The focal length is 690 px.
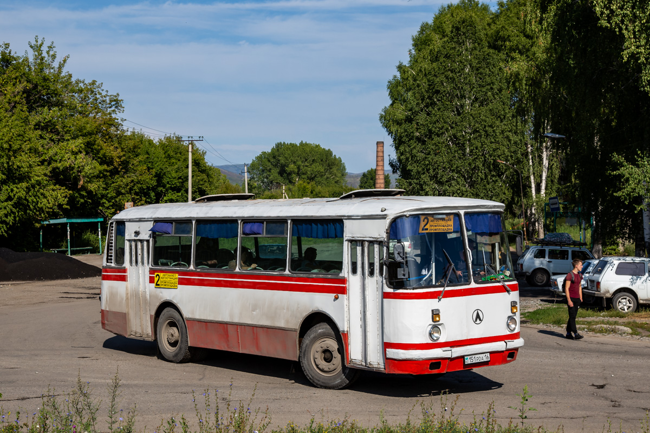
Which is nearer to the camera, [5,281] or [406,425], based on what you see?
[406,425]

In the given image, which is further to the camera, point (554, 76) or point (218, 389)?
point (554, 76)

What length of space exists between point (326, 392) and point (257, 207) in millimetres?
3366

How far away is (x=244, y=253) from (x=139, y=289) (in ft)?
9.80

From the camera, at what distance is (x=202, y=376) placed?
440 inches

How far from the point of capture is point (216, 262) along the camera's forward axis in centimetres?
1186

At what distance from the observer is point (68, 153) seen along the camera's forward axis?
154 feet

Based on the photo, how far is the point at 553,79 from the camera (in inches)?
1028

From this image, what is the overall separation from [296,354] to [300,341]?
8.2 inches

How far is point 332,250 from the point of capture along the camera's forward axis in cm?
996

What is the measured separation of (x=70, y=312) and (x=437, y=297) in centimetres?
1524

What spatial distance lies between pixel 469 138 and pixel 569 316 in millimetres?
41372

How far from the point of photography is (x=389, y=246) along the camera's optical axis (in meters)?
9.13

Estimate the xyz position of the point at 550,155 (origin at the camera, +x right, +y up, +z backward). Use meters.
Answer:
(17.64, 4.81, -53.62)

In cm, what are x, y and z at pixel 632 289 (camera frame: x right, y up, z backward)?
(875, -207, -1952)

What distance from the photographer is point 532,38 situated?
51.1 metres

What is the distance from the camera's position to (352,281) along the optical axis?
955 cm

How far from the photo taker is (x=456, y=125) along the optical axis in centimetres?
5509

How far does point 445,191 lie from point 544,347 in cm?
4167

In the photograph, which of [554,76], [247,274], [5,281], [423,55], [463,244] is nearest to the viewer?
[463,244]

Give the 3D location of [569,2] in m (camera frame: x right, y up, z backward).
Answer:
(8.34, 7.32, -23.44)

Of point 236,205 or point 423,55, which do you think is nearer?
point 236,205

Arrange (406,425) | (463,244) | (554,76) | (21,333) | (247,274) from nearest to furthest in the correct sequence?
1. (406,425)
2. (463,244)
3. (247,274)
4. (21,333)
5. (554,76)
